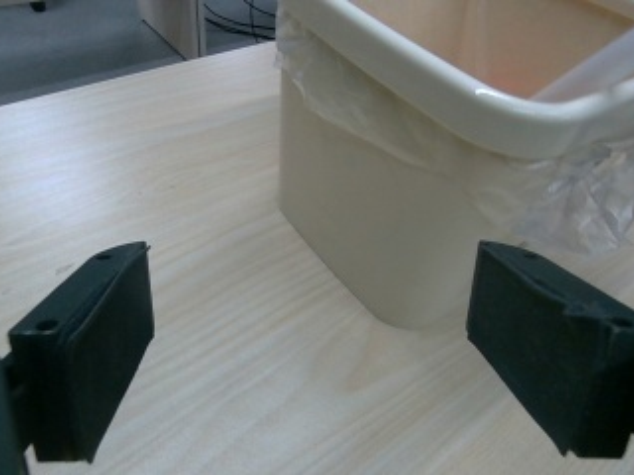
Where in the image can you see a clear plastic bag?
[591, 187]

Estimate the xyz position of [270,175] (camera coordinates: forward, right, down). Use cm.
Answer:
(32.7, -3.6, -4.8)

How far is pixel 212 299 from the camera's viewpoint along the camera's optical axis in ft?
0.81

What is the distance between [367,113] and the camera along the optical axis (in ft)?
0.59

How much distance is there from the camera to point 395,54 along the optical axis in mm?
157

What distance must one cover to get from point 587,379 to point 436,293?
158 millimetres

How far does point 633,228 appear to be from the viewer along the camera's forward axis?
0.34 metres

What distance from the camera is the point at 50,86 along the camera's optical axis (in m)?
1.49

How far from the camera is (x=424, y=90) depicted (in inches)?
6.05

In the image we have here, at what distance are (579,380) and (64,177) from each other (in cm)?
32.4

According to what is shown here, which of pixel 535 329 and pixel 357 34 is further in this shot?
pixel 357 34

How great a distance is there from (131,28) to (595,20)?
2090mm

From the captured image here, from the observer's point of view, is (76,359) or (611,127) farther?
(611,127)

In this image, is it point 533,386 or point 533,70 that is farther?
point 533,70

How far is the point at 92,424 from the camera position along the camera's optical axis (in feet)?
0.22

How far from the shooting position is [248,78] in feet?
1.40

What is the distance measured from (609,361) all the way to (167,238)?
24.8 cm

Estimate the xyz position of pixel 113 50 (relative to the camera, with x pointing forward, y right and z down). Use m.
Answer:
(1.728, -0.857, -0.792)
